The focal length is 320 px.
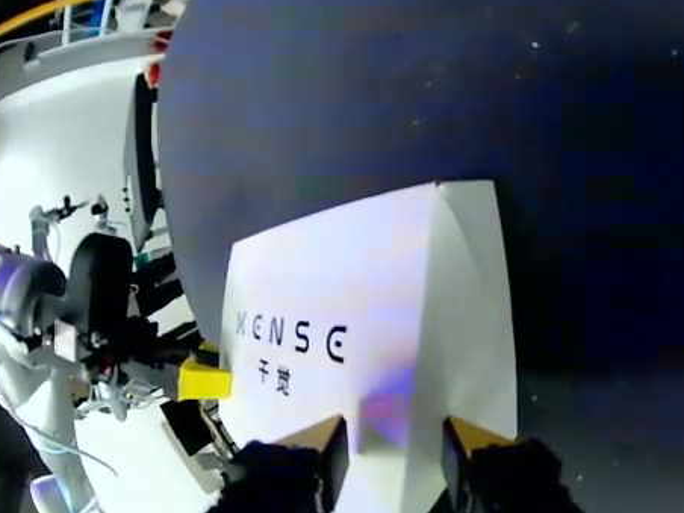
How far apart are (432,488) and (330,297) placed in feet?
0.302

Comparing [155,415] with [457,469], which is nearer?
[457,469]

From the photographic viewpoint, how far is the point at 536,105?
0.337 ft

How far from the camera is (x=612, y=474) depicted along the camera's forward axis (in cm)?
9.2

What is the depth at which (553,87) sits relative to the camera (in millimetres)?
95

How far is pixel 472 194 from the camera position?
11.7 centimetres

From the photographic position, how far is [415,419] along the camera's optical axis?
9.7 centimetres

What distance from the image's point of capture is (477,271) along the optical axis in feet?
0.372

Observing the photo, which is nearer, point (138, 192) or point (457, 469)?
point (457, 469)

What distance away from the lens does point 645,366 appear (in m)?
0.082

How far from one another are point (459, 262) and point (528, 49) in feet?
0.329

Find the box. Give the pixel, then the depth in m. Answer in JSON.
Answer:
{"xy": [383, 320], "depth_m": 0.114}

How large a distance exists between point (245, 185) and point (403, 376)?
0.262 meters

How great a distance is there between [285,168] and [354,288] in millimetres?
154

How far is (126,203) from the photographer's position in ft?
5.118

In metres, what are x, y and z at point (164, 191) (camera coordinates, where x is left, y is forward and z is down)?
(0.421, 0.653, -0.162)

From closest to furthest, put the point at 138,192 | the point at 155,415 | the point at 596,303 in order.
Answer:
the point at 596,303 → the point at 138,192 → the point at 155,415

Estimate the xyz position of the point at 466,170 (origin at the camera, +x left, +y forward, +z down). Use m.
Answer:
(-0.056, 0.136, -0.042)
